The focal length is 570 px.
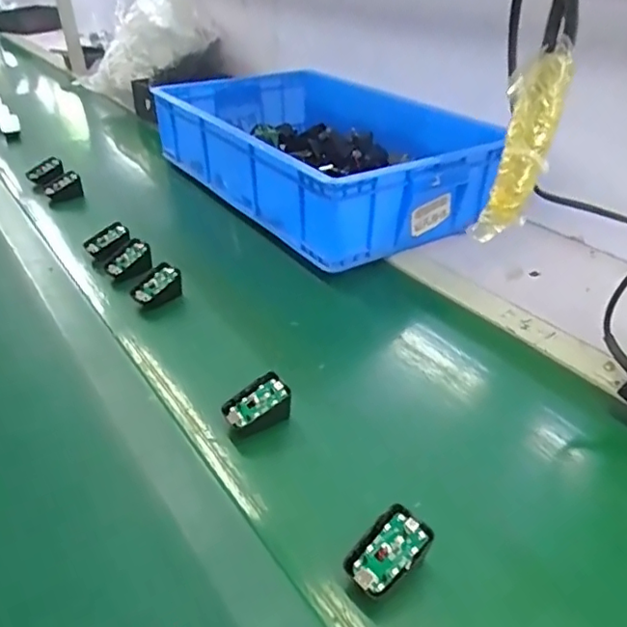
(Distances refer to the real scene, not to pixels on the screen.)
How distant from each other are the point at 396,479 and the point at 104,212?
0.99 m

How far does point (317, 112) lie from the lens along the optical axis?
139.4 centimetres

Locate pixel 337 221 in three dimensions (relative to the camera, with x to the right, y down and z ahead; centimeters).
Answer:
(3.3, -12.7, 78.8)

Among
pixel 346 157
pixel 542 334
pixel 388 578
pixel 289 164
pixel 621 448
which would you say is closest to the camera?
pixel 388 578

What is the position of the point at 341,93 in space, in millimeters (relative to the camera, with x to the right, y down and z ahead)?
(69, -537, 1393)

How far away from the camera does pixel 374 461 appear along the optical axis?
669 mm

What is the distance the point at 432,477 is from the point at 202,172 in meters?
0.75

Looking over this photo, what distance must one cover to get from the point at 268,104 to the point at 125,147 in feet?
1.72

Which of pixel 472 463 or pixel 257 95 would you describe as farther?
pixel 257 95

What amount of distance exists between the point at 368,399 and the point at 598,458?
25.3cm

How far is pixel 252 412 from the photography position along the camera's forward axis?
1.909 ft

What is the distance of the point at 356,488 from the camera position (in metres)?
0.66

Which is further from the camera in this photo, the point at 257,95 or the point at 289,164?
the point at 257,95

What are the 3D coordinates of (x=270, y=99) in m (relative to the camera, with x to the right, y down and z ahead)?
(-0.101, -0.502, 1.345)

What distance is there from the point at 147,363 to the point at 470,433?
0.39m

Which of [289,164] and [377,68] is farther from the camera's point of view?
[377,68]

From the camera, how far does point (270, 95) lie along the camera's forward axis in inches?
52.94

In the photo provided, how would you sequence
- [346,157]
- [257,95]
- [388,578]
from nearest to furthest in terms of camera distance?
1. [388,578]
2. [346,157]
3. [257,95]

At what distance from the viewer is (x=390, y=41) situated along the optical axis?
58.61 inches

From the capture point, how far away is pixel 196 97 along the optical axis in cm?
125.3

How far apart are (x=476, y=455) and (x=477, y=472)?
1.8 centimetres

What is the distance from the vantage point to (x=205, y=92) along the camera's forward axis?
1262mm

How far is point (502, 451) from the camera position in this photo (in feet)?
2.11
